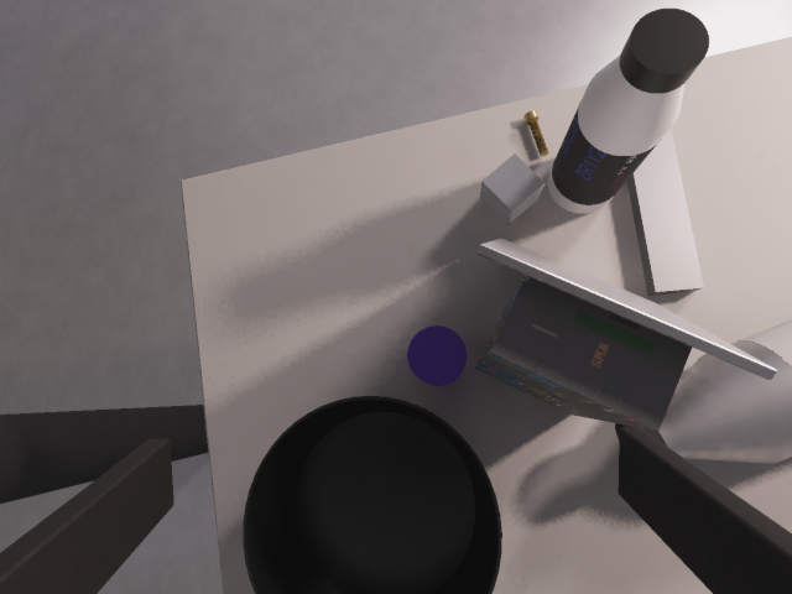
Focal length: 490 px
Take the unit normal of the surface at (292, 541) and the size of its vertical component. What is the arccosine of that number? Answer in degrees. 76
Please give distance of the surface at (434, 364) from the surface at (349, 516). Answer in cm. 11
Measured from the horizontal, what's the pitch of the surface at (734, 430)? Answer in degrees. 27
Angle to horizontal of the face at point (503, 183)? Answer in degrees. 0
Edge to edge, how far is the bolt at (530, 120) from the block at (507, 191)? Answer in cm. 2
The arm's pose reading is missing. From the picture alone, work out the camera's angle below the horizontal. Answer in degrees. 77
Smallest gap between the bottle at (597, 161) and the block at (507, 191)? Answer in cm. 1
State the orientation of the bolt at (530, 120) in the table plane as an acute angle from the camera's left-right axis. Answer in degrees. 75
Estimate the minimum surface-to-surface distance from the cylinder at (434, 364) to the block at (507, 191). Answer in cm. 8
